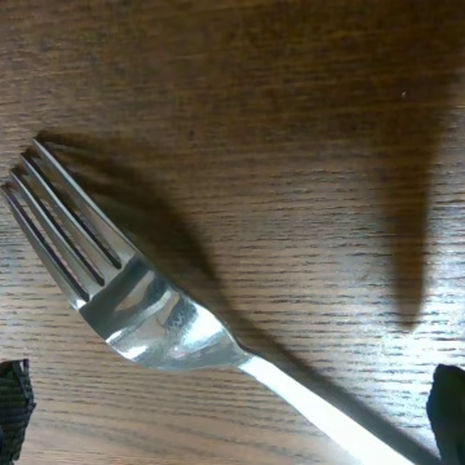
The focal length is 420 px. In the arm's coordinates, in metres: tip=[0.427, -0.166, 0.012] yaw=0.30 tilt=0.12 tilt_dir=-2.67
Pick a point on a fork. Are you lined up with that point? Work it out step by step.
Fork: pixel (147, 318)
Where the gripper would land: (232, 339)
Offset right in the picture ≈ -0.021 m
Offset up in the picture ≈ 0.007 m
Picture right, in the arm's axes = (cos(yaw), sin(yaw)) = (cos(0.30), sin(0.30)) = (0.955, 0.296)
Picture up, in the arm's axes = (-sin(yaw), cos(yaw)) = (-0.296, 0.955)
Move = offset right · picture right + offset up · picture up = -0.021 · (0.955, 0.296) + 0.007 · (-0.296, 0.955) = (-0.022, 0.000) m
New position = tip + move = (0.427, -0.166) + (-0.022, 0.000) = (0.405, -0.166) m
Length of the move = √((-0.022)² + 0.000²) = 0.022 m
Lined up (within 0.02 m)? 0.022 ≥ 0.02, so no
